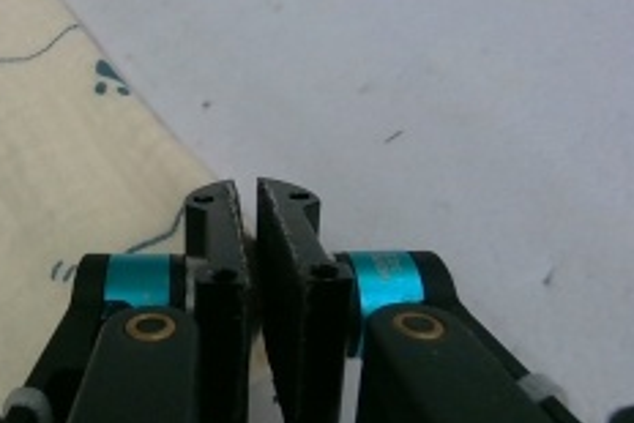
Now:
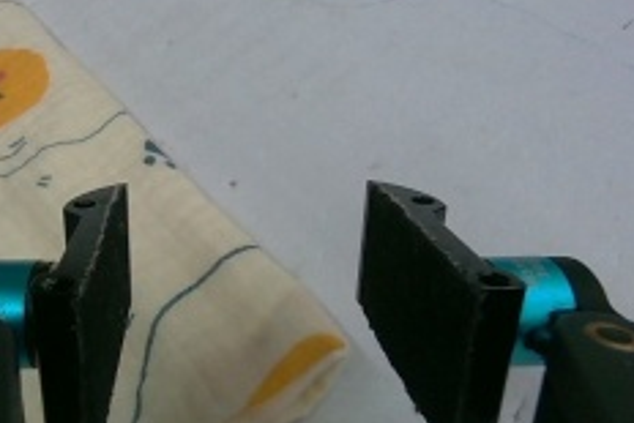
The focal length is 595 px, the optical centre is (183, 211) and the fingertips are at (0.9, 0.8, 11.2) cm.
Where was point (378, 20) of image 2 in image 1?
out of view
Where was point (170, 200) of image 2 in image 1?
[124, 138]
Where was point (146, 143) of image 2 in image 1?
[99, 65]
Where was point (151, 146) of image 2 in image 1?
[105, 68]
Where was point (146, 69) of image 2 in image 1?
out of view
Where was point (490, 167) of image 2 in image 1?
[491, 94]
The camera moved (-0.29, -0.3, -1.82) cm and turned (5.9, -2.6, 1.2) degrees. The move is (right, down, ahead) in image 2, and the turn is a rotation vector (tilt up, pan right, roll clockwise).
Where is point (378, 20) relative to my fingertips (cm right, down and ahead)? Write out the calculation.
In image 1: out of view, so can't triangulate
Depth ≈ 18.6 cm
Right of the camera = (x − centre x) × depth ÷ focal length = (378 − 183) × 18.6 ÷ 595 = 6.1 cm
Down from the camera = (y − centre y) × depth ÷ focal length = (20 − 211) × 18.6 ÷ 595 = -6.0 cm
Offset = (right, down, depth) − fingertips = (6.1, -6.0, 18.6) − (0.9, 0.8, 11.2) = (5.2, -6.8, 7.4) cm
Between the fingers? no
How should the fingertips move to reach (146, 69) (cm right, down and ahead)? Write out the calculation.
In image 1: out of view, so can't triangulate
Depth ≈ 19.5 cm
Right of the camera = (x − centre x) × depth ÷ focal length = (146 − 183) × 19.5 ÷ 595 = -1.2 cm
Down from the camera = (y − centre y) × depth ÷ focal length = (69 − 211) × 19.5 ÷ 595 = -4.7 cm
Offset = (right, down, depth) − fingertips = (-1.2, -4.7, 19.5) − (0.9, 0.8, 11.2) = (-2.1, -5.5, 8.3) cm
Between the fingers? no
